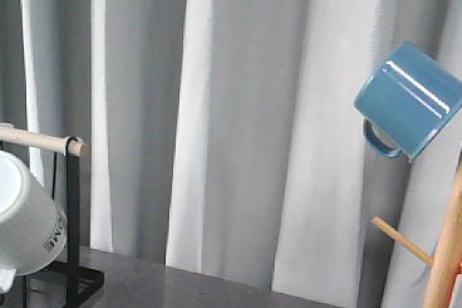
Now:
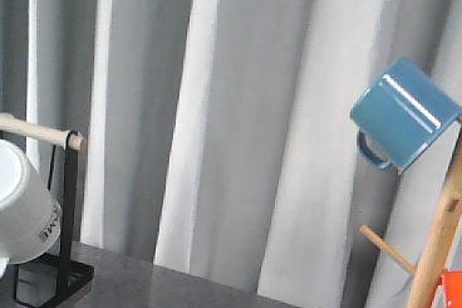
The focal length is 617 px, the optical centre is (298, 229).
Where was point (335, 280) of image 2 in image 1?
[351, 273]
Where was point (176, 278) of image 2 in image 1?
[188, 279]
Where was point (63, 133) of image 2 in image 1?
[62, 140]
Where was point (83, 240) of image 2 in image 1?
[92, 245]
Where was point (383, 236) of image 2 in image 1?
[397, 227]
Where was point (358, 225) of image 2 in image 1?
[370, 216]
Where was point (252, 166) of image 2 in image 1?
[259, 161]
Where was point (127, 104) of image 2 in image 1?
[128, 106]
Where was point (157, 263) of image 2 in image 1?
[168, 264]
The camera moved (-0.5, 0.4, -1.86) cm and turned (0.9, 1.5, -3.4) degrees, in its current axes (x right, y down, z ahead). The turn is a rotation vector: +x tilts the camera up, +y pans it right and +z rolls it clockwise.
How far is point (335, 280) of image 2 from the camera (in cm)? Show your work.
Match in image 1: (351, 273)
Lens distortion: small
Without the rotation = (351, 273) rotated by (-0.9, -1.5, 3.4) degrees = (332, 285)
Parallax in y = 285 − 280 = 5 px, too small to triangulate
Depth by eye ≈ 72.3 cm
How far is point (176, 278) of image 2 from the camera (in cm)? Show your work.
Match in image 1: (188, 279)
Lens distortion: small
Without the rotation = (188, 279) rotated by (-0.9, -1.5, 3.4) degrees = (168, 282)
Parallax in x = 168 − 176 = -8 px, too small to triangulate
Depth by eye ≈ 74.0 cm
